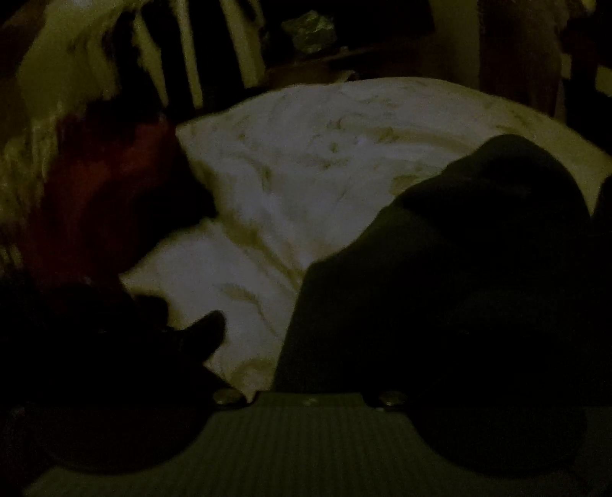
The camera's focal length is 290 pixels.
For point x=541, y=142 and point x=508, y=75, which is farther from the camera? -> point x=508, y=75
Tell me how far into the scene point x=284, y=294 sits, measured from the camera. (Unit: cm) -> 25.2
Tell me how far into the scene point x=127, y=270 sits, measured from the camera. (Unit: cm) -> 30.6
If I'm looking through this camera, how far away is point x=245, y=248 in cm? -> 31.4
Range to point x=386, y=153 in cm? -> 35.6
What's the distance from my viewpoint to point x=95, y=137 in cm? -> 32.2
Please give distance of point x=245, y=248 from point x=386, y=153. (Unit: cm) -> 21.8
